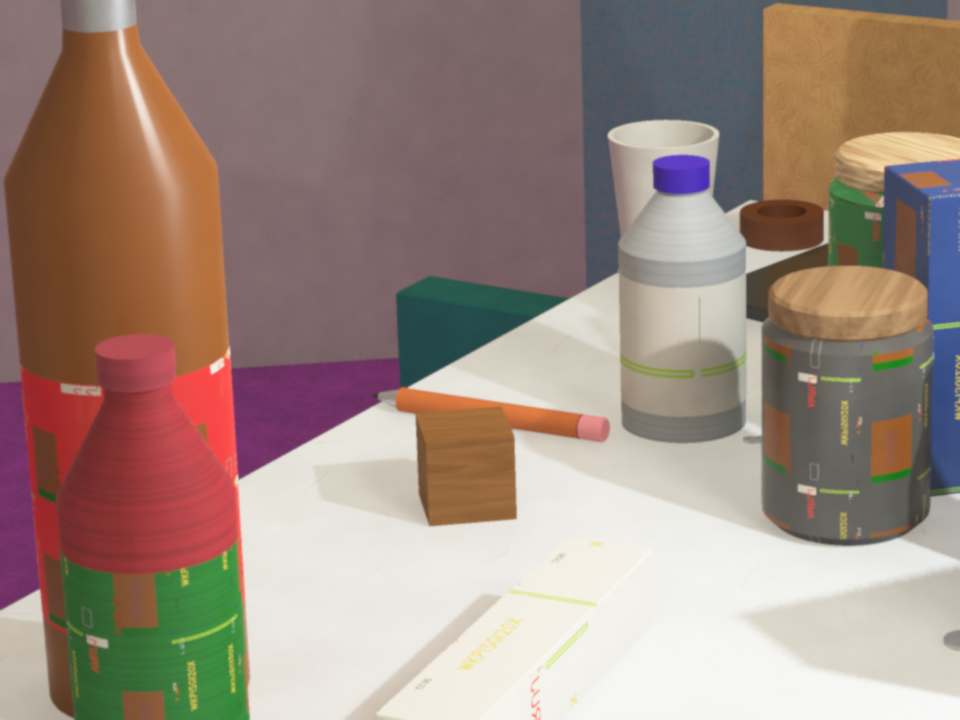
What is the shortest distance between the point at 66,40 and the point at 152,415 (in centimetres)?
17.3

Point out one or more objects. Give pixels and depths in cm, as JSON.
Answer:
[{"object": "block", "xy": [466, 466], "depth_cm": 142.2}]

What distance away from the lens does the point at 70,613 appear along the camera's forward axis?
3.657 ft

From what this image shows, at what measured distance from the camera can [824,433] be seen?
1367mm

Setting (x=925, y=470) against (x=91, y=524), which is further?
(x=925, y=470)

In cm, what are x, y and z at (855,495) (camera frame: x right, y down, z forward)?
(17.9, 6.4, 137.5)

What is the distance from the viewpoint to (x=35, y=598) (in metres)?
1.362

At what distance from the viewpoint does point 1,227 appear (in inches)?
164.51

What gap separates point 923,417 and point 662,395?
0.182 metres

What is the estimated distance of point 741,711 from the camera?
1226 millimetres

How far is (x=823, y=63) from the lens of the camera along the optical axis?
1.944 meters

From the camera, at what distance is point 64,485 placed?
110.7 centimetres

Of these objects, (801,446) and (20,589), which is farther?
(20,589)

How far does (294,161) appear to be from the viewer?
13.747ft

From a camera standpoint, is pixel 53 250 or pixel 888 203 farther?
pixel 888 203

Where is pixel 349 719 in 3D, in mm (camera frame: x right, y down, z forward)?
(-56, 153, 1230)

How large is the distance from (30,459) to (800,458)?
378mm

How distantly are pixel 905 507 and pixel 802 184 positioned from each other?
0.624 meters
